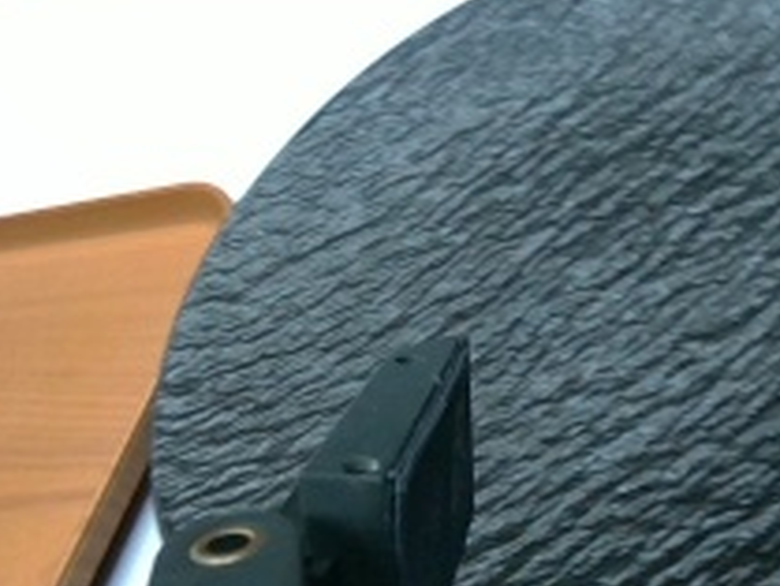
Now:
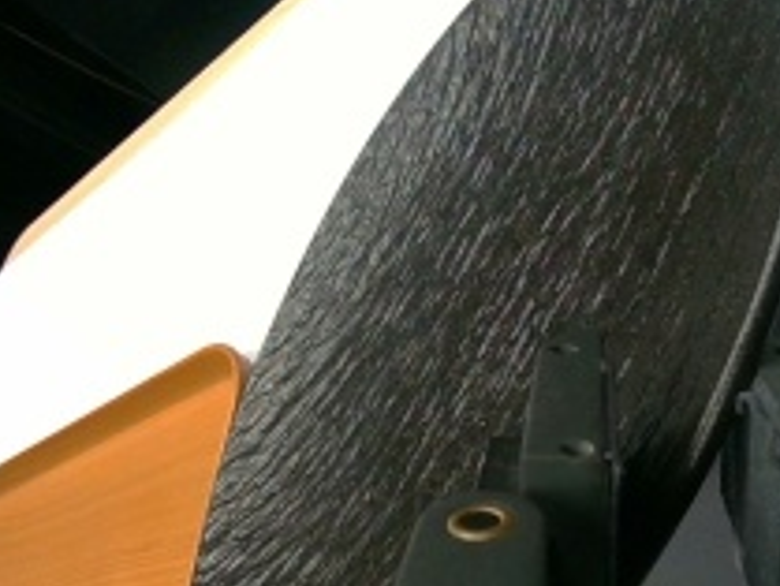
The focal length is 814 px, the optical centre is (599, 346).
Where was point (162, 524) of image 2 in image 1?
[91, 354]
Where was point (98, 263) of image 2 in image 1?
[38, 57]
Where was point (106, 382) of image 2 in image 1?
[31, 187]
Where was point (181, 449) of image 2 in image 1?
[127, 281]
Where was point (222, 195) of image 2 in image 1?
[218, 31]
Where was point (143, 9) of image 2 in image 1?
out of view
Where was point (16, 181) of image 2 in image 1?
out of view
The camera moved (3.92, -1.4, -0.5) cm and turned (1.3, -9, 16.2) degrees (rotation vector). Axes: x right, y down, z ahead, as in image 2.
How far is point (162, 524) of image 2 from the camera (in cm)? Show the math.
In image 1: (91, 354)
Lens distortion: small
With the camera's turn undone = (91, 354) rotated by (-1.3, 9, -16.2) degrees = (274, 485)
Parallax in x = 274 − 162 = 112 px
Pixels from centre = 274 − 599 = -325 px
Depth = (focal length × move right − pixels from centre × move ahead) / parallax = (814 × 3.92 − (-325) × (-0.5)) / 112 = (3190.88 − 162.5) / 112 = 3028.38 / 112 = 27.0 cm
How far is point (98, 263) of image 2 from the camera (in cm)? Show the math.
In image 1: (38, 57)
Lens distortion: small
With the camera's turn undone = (38, 57) rotated by (-1.3, 9, -16.2) degrees = (162, 237)
Parallax in x = 162 − 98 = 64 px
Pixels from centre = 162 − 599 = -437 px
Depth = (focal length × move right − pixels from centre × move ahead) / parallax = (814 × 3.92 − (-437) × (-0.5)) / 64 = (3190.88 − 218.5) / 64 = 2972.38 / 64 = 46.4 cm
